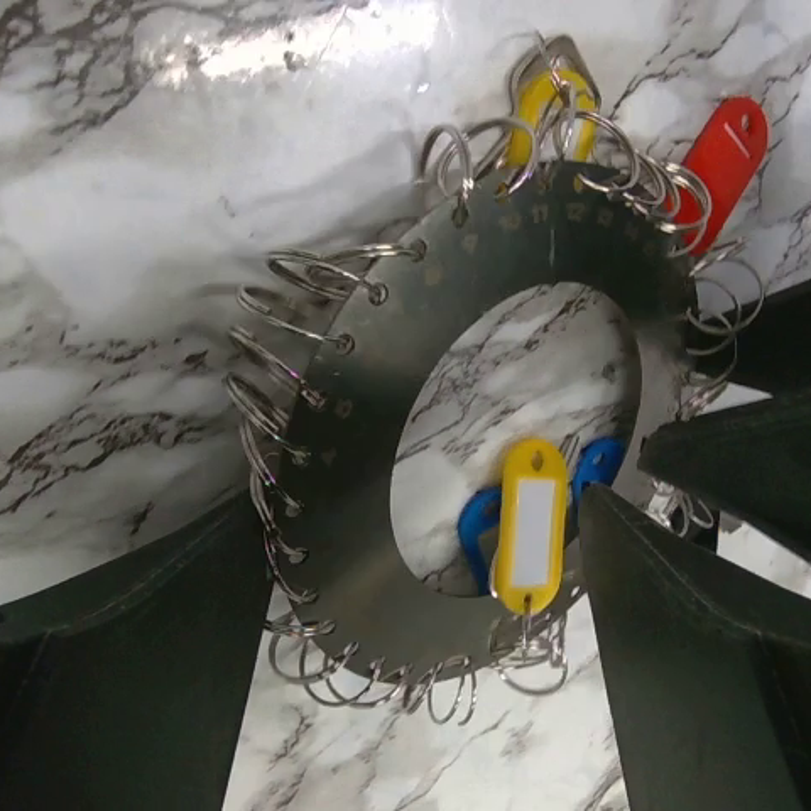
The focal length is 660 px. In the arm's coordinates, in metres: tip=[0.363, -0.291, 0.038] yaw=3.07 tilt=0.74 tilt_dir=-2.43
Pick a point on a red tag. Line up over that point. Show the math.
Red tag: at (727, 152)
Spot straight below the gripper: (383, 461)
Gap right in the image ≈ 0.109 m
Gap up in the image ≈ 0.072 m
Image right, in the arm's axes = (cos(yaw), sin(yaw)) = (cos(3.07), sin(3.07)) = (-0.997, 0.072)
Image up, in the arm's axes = (-sin(yaw), cos(yaw)) = (-0.072, -0.997)
Move = gap right × image right + gap up × image up = 0.109 × (-0.997, 0.072) + 0.072 × (-0.072, -0.997) = (-0.114, -0.064) m
Target = tip + move = (0.363, -0.291) + (-0.114, -0.064) = (0.249, -0.355) m
Distance to move = √((-0.114)² + (-0.064)²) = 0.131 m
Lined up already (within 0.02 m)? 0.131 ≥ 0.02, so no
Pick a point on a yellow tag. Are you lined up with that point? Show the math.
Yellow tag: at (527, 566)
Spot straight below the gripper: (383, 461)
Gap right in the image ≈ 0.036 m
Gap up in the image ≈ -0.037 m
Image right, in the arm's axes = (cos(yaw), sin(yaw)) = (cos(3.07), sin(3.07)) = (-0.997, 0.072)
Image up, in the arm's axes = (-sin(yaw), cos(yaw)) = (-0.072, -0.997)
Move = gap right × image right + gap up × image up = 0.036 × (-0.997, 0.072) + (-0.037) × (-0.072, -0.997) = (-0.033, 0.039) m
Target = tip + move = (0.363, -0.291) + (-0.033, 0.039) = (0.330, -0.252) m
Distance to move = √((-0.033)² + 0.039²) = 0.051 m
Lined up (within 0.02 m)? 0.051 ≥ 0.02, so no
